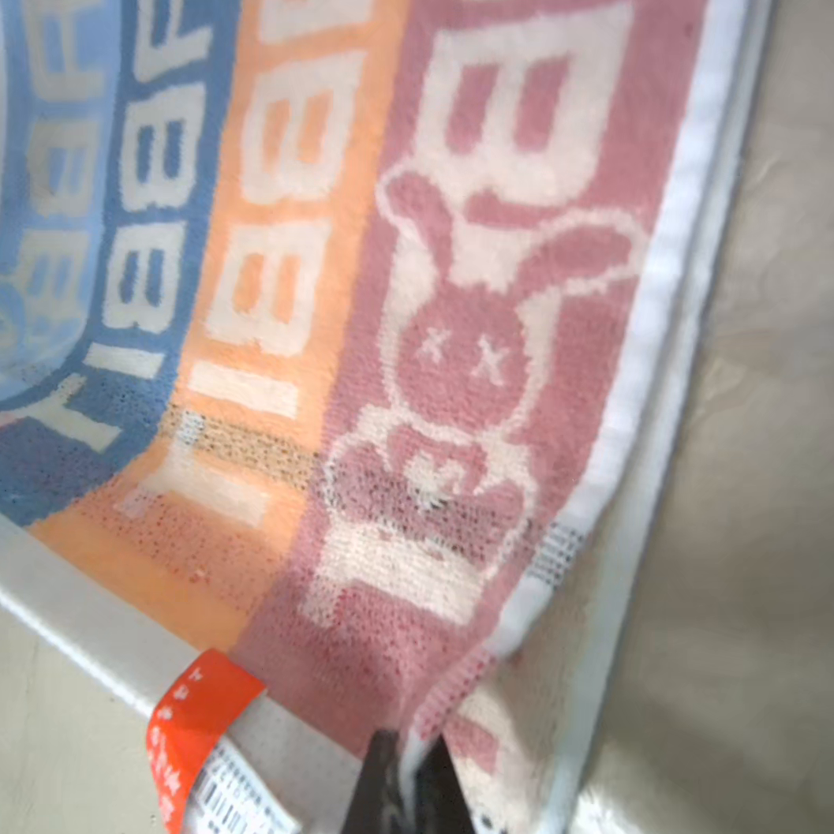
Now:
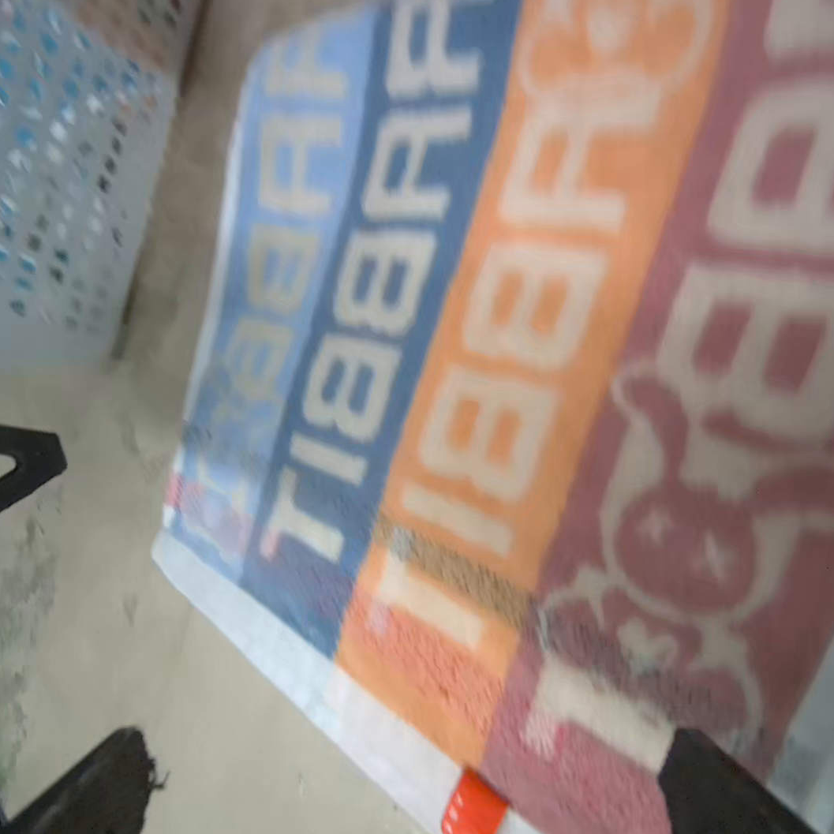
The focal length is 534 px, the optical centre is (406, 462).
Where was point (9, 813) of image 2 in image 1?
out of view
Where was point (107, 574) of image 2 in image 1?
out of view
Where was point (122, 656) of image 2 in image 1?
out of view
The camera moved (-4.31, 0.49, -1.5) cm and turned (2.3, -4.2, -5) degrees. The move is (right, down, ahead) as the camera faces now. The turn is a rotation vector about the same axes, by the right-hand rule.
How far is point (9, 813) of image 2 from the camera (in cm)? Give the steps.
In image 1: out of view, so can't triangulate
Depth by eye ≈ 34.8 cm
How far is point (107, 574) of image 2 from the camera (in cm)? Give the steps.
In image 1: out of view, so can't triangulate
Depth by eye ≈ 30.8 cm
